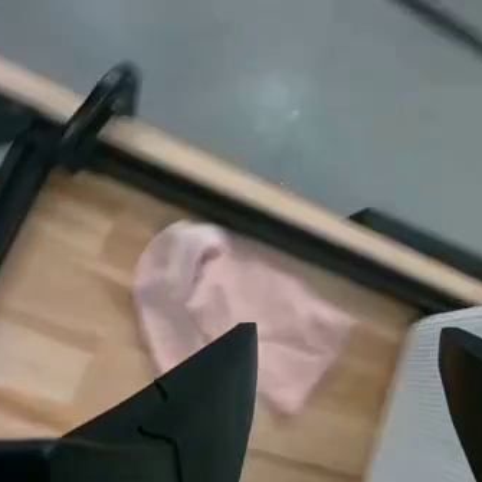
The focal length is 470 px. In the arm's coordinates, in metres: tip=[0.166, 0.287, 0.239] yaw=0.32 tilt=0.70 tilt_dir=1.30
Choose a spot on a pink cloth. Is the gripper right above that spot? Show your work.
Pink cloth: pixel (209, 287)
Where the gripper would land: (180, 357)
Error right in the picture: about 0.016 m
Error up in the picture: about 0.047 m
Picture right, in the arm's axes = (cos(yaw), sin(yaw)) = (cos(0.32), sin(0.32)) = (0.949, 0.315)
Picture up, in the arm's axes = (-sin(yaw), cos(yaw)) = (-0.315, 0.949)
Move = error right * picture right + error up * picture up = 0.016 * (0.949, 0.315) + 0.047 * (-0.315, 0.949) = (0.000, 0.050) m
Target = tip + move = (0.166, 0.287) + (0.000, 0.050) = (0.166, 0.337) m
Length of the move = sqrt(0.000^2 + 0.050^2) = 0.050 m
Lined up (within 0.02 m)? 0.050 >= 0.02, so no
